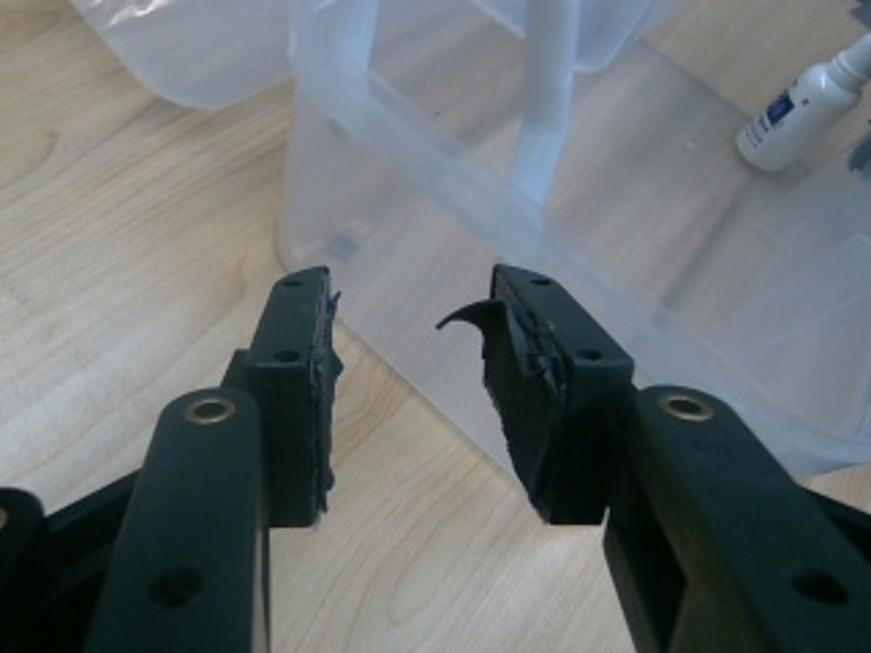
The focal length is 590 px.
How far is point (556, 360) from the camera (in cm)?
8.3
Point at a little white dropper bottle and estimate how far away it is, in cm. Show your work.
Position in the image: (823, 96)
Opposite edges: (809, 71), (845, 112)
Apparent span = sqrt((845 - 809)^2 + (112 - 71)^2) = 55 px
Physical span: about 2.7 cm
Distance from the camera = focal length * physical span / apparent span = 590 * 2.7 / 55 = 29.0 cm
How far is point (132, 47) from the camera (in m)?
0.28
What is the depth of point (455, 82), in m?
0.32
